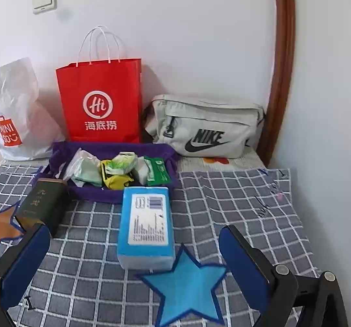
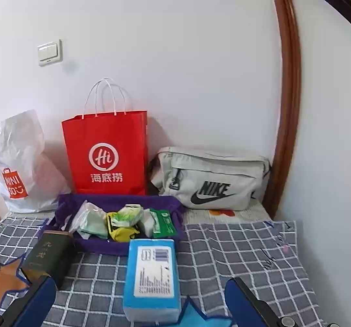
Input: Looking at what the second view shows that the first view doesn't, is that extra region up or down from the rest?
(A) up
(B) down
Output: (A) up
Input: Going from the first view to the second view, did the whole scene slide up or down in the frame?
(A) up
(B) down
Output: (B) down
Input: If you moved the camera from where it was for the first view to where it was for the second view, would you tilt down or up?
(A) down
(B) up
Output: (B) up
